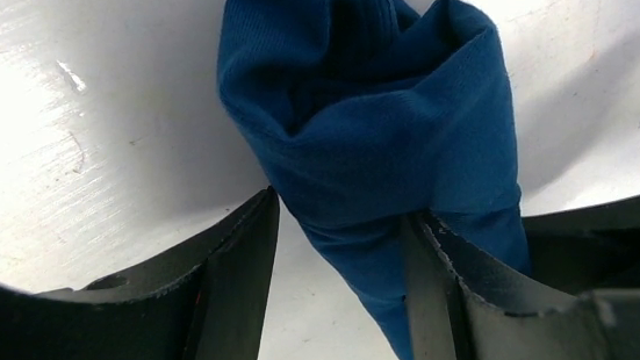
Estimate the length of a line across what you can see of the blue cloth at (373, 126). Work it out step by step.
Real size ≈ 7.5 cm
Opposite edges: (281, 196), (496, 33)
Size in pixels = sqrt((496 - 281)^2 + (196 - 33)^2) = 270 px
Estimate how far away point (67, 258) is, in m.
0.13
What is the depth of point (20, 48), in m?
0.10
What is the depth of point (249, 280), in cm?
11.0
